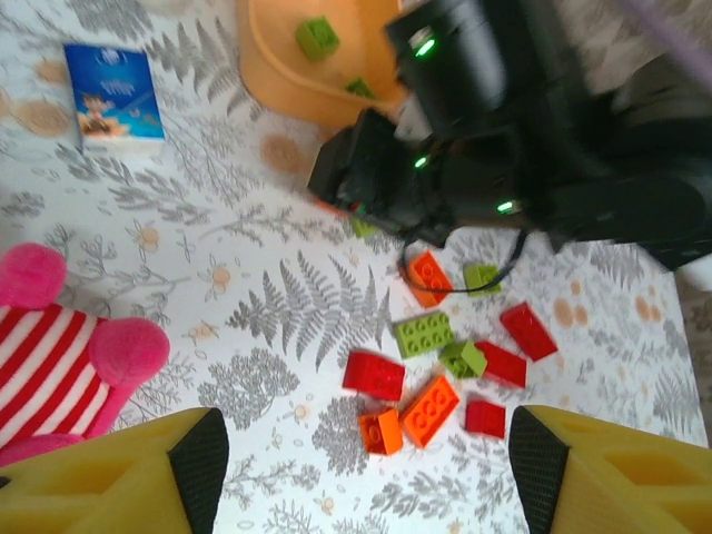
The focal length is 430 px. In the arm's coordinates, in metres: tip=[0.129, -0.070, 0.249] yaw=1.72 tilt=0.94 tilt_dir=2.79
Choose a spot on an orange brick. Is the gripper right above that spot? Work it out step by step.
Orange brick: at (428, 412)
Spot straight below the gripper: (167, 423)
Gap right in the picture ≈ 0.220 m
Gap up in the picture ≈ 0.007 m
Picture right, in the arm's axes = (cos(yaw), sin(yaw)) = (cos(1.72), sin(1.72)) = (-0.149, 0.989)
Picture up, in the arm's axes = (-sin(yaw), cos(yaw)) = (-0.989, -0.149)
Move = gap right · picture right + gap up · picture up = 0.220 · (-0.149, 0.989) + 0.007 · (-0.989, -0.149) = (-0.040, 0.217) m
Goal = tip + move = (0.129, -0.070) + (-0.040, 0.217) = (0.089, 0.147) m
Distance to move = √((-0.040)² + 0.217²) = 0.221 m
Lined up (within 0.02 m)? 0.221 ≥ 0.02, so no
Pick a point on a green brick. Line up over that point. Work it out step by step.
Green brick: at (424, 334)
Spot straight below the gripper: (167, 423)
Gap right in the picture ≈ 0.216 m
Gap up in the picture ≈ 0.078 m
Picture right, in the arm's axes = (cos(yaw), sin(yaw)) = (cos(1.72), sin(1.72)) = (-0.149, 0.989)
Picture up, in the arm's axes = (-sin(yaw), cos(yaw)) = (-0.989, -0.149)
Move = gap right · picture right + gap up · picture up = 0.216 · (-0.149, 0.989) + 0.078 · (-0.989, -0.149) = (-0.109, 0.202) m
Goal = tip + move = (0.129, -0.070) + (-0.109, 0.202) = (0.020, 0.132) m
Distance to move = √((-0.109)² + 0.202²) = 0.230 m
Lined up already (within 0.02 m)? 0.230 ≥ 0.02, so no
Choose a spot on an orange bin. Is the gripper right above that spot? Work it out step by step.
Orange bin: at (297, 88)
Spot straight below the gripper: (167, 423)
Gap right in the picture ≈ 0.057 m
Gap up in the picture ≈ 0.257 m
Picture right, in the arm's axes = (cos(yaw), sin(yaw)) = (cos(1.72), sin(1.72)) = (-0.149, 0.989)
Picture up, in the arm's axes = (-sin(yaw), cos(yaw)) = (-0.989, -0.149)
Move = gap right · picture right + gap up · picture up = 0.057 · (-0.149, 0.989) + 0.257 · (-0.989, -0.149) = (-0.263, 0.018) m
Goal = tip + move = (0.129, -0.070) + (-0.263, 0.018) = (-0.134, -0.052) m
Distance to move = √((-0.263)² + 0.018²) = 0.264 m
Lined up (within 0.02 m)? 0.264 ≥ 0.02, so no
